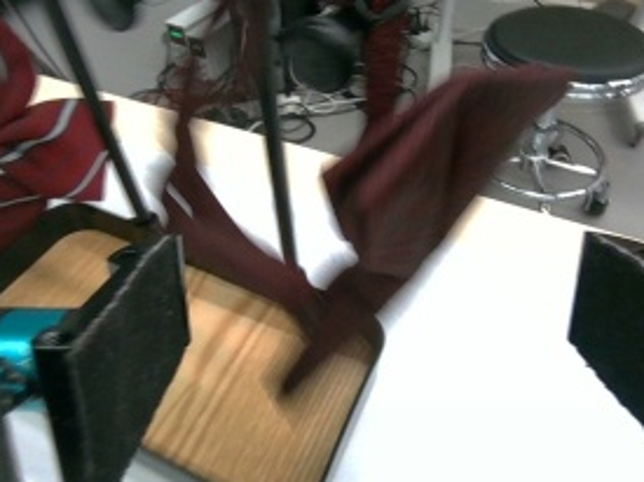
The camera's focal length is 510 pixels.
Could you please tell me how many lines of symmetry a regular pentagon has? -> A regular pentagon has five lines of symmetry.
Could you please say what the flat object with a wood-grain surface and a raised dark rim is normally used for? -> Holding or carrying things
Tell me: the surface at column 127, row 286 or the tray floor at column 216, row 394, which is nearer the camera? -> The surface at column 127, row 286.
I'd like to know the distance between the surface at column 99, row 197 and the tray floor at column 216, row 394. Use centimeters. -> Approximately 14.9 centimeters.
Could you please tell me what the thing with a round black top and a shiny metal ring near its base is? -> A stool on wheels
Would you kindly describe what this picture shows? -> A blurry dark red cloth hangs over a white table and a wood-patterned tray with a dark rim, with black gripper parts at the sides and a stool and cables in the background.
